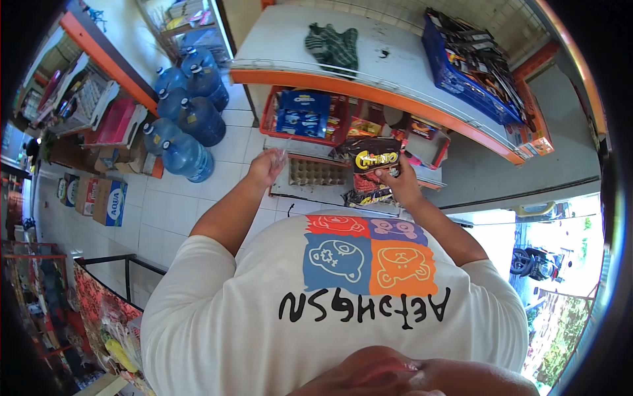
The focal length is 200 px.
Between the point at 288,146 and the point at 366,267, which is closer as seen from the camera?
the point at 366,267

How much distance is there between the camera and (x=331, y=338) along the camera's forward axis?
0.479ft

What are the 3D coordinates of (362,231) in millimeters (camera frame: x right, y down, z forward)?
(70, 36, 249)

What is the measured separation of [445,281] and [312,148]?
740 mm

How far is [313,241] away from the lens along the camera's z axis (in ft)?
0.736

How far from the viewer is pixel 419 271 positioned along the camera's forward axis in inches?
7.48

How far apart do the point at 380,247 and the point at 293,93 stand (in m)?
0.656

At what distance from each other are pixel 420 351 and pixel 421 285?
0.247ft

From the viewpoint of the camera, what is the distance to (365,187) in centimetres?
45.7

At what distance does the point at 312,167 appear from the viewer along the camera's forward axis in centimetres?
125.8

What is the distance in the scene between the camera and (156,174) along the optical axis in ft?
4.392

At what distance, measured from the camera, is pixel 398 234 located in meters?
0.244

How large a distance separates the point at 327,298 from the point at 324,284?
0.047 ft

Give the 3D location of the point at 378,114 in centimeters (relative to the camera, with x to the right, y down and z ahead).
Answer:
(32.6, -40.9, 83.8)

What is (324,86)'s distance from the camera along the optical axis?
336 millimetres

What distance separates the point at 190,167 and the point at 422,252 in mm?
1297

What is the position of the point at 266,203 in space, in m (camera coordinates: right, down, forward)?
(-0.278, 0.008, 1.342)

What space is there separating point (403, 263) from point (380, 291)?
4.4cm

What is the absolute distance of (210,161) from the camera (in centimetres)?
133.0

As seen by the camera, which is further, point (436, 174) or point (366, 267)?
point (436, 174)
